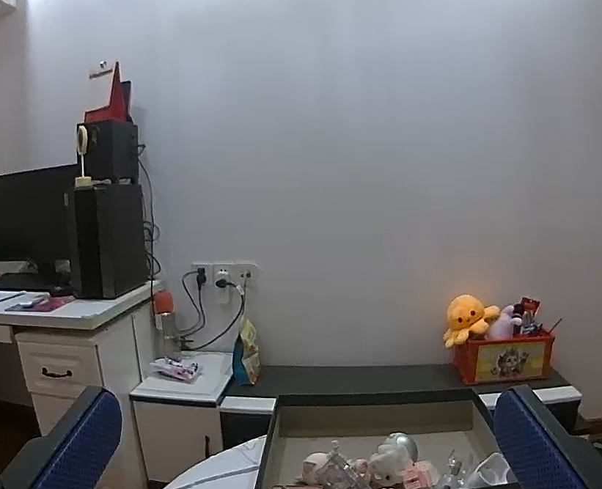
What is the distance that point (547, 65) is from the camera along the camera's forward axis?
55.77 inches

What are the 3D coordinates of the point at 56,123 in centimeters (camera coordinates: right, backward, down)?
(-99.6, -160.2, -50.0)

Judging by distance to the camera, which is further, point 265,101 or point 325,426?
point 265,101

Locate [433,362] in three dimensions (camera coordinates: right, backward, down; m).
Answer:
(0.482, -1.552, 0.426)

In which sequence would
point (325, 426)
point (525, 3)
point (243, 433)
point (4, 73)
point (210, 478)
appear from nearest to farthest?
point (210, 478), point (325, 426), point (243, 433), point (525, 3), point (4, 73)

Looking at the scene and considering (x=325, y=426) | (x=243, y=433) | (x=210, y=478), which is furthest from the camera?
(x=243, y=433)

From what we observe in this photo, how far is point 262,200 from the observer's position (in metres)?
1.551

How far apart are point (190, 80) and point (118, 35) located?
393 mm

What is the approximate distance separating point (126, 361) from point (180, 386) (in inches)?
7.39

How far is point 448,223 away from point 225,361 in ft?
2.983

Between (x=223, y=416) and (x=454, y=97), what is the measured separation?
4.248 feet

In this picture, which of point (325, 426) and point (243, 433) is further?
point (243, 433)

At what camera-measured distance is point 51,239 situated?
57.97 inches

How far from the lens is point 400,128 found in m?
1.488

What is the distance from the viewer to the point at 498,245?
1.494m

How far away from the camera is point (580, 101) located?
1415mm

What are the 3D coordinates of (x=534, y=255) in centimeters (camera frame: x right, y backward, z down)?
(84.8, -148.4, 3.5)

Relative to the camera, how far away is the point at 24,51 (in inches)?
62.67

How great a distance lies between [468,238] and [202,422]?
1069mm

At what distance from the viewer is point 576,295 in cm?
148.1

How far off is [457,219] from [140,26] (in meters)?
1.395

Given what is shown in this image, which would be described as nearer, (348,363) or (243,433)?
(243,433)

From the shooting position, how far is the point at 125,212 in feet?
4.576
